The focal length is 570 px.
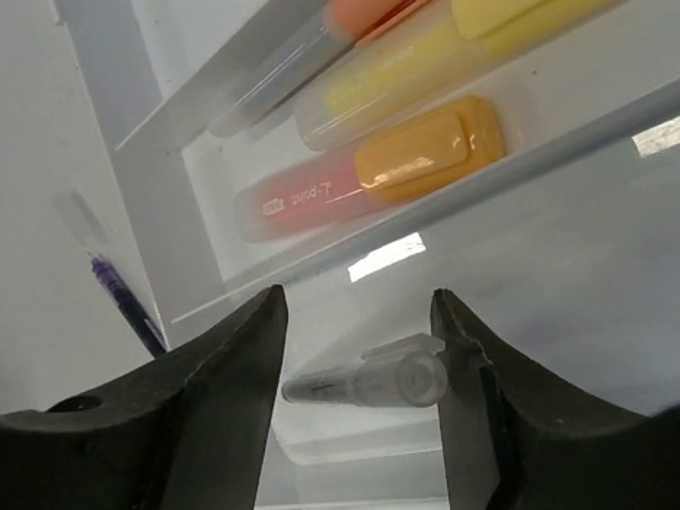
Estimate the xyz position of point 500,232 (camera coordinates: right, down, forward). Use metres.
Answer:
(0.049, -0.007, 0.172)

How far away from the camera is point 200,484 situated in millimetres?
86

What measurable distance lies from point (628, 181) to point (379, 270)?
0.09 m

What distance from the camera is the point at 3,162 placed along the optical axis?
0.44 m

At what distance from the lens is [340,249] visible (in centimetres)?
21.1

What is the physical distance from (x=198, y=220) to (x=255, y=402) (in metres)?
0.17

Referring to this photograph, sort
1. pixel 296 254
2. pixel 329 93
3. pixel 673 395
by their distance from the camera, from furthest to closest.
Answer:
pixel 296 254 > pixel 329 93 > pixel 673 395

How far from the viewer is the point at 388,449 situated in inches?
8.67

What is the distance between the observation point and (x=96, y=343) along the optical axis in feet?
1.26

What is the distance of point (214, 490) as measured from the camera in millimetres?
93

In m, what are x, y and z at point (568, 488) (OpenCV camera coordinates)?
(0.021, 0.021, 0.051)

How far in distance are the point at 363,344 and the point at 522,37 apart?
12.4cm

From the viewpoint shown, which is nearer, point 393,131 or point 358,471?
point 393,131

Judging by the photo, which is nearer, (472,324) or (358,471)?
(472,324)

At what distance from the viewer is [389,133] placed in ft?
0.57

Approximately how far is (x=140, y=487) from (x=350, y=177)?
0.14 m

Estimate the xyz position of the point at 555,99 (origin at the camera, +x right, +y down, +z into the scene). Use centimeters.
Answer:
(6.0, -4.3, 15.2)

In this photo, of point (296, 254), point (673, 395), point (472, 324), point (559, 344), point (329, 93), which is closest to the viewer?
point (472, 324)

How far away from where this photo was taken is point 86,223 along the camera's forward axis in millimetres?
367

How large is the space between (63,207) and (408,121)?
295 mm

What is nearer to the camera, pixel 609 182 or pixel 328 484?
pixel 609 182

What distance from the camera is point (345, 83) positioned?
18.5 cm
